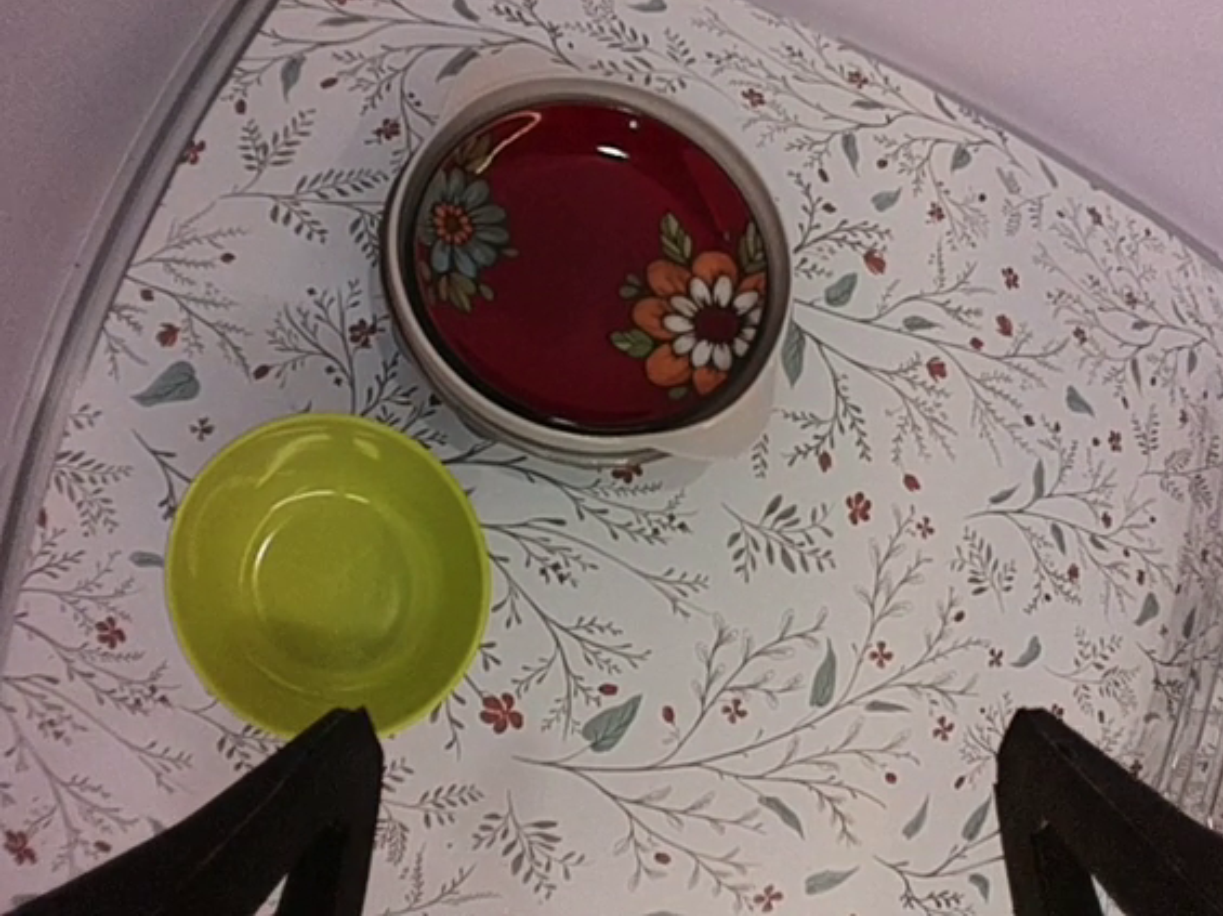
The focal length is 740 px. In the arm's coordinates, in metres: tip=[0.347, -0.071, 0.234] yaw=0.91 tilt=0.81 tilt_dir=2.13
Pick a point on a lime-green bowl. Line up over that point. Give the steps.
Lime-green bowl: pixel (330, 570)
Where the gripper would land: (506, 654)
Offset right in the image ~ -0.074 m
Offset up in the image ~ 0.030 m
Image right, in the arm's axes = (cos(yaw), sin(yaw)) = (cos(0.91), sin(0.91)) = (0.614, 0.790)
Image up, in the arm's axes = (-sin(yaw), cos(yaw)) = (-0.790, 0.614)
Move = offset right * image right + offset up * image up = -0.074 * (0.614, 0.790) + 0.030 * (-0.790, 0.614) = (-0.069, -0.040) m
Target = tip + move = (0.347, -0.071) + (-0.069, -0.040) = (0.278, -0.111) m
Length of the move = sqrt((-0.069)**2 + (-0.040)**2) = 0.080 m
Lined up before moving (within 0.02 m)? 0.080 >= 0.02, so no
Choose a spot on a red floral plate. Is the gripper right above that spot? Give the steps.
Red floral plate: pixel (594, 276)
Where the gripper would land: (506, 654)
Offset right in the image ~ 0.024 m
Offset up in the image ~ 0.162 m
Image right, in the arm's axes = (cos(yaw), sin(yaw)) = (cos(0.91), sin(0.91)) = (0.614, 0.790)
Image up, in the arm's axes = (-sin(yaw), cos(yaw)) = (-0.790, 0.614)
Move = offset right * image right + offset up * image up = 0.024 * (0.614, 0.790) + 0.162 * (-0.790, 0.614) = (-0.113, 0.118) m
Target = tip + move = (0.347, -0.071) + (-0.113, 0.118) = (0.234, 0.047) m
Length of the move = sqrt((-0.113)**2 + 0.118**2) = 0.163 m
Lined up (within 0.02 m)? 0.163 >= 0.02, so no
